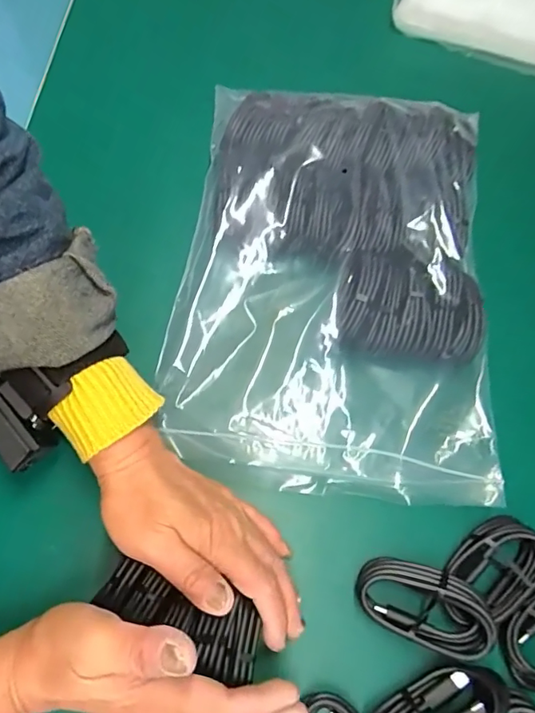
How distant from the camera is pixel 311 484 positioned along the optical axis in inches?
13.65

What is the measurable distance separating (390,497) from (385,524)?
18mm

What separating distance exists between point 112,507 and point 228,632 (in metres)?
0.09

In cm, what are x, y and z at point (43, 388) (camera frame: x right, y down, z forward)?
(-12.3, 1.8, 27.1)

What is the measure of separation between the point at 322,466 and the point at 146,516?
5.35 inches

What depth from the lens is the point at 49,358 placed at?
10.26 inches

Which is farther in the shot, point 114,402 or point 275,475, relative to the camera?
point 275,475

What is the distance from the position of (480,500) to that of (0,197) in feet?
1.07

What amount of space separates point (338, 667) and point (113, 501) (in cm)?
17.5

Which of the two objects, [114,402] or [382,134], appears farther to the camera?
[382,134]

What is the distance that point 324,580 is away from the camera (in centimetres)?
33.5

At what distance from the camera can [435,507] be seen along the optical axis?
13.13 inches

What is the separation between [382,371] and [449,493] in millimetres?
100

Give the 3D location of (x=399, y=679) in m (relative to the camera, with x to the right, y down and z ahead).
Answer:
(0.078, 0.192, 0.301)

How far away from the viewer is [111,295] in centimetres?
29.0

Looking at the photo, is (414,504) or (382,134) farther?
(382,134)

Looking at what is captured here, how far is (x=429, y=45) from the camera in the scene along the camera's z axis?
55.2 centimetres

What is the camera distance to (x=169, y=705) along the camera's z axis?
0.23 meters

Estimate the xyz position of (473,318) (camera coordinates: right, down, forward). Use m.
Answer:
(0.143, -0.026, 0.366)

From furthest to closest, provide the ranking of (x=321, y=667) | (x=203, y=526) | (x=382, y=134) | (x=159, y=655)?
1. (x=382, y=134)
2. (x=321, y=667)
3. (x=203, y=526)
4. (x=159, y=655)

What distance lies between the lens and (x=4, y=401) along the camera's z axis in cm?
29.4

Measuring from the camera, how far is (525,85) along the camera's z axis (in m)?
0.55

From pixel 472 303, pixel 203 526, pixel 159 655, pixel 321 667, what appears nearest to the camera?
pixel 159 655
